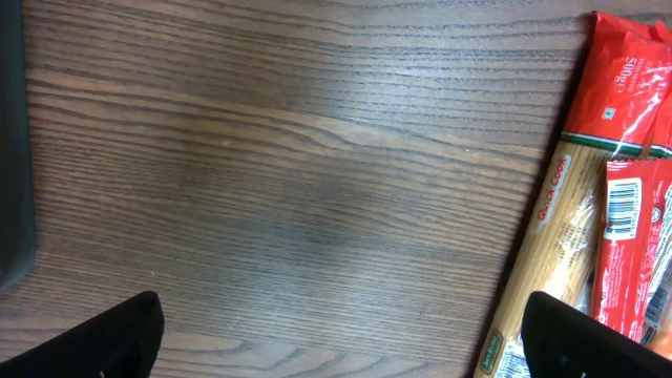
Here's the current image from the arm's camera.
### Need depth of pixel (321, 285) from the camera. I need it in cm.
23.1 cm

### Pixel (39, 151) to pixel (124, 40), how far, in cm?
8.6 cm

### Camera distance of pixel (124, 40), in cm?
18.7 cm

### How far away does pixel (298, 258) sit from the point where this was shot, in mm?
225 mm

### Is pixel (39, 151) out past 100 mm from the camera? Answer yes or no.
yes

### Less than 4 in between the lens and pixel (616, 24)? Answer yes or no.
no

